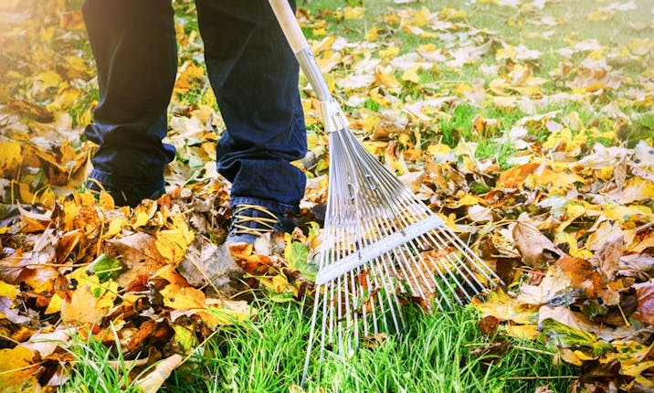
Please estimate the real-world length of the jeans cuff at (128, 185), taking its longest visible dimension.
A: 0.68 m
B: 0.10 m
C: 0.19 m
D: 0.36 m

C

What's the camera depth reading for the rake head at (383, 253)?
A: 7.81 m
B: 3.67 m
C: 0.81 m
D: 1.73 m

D

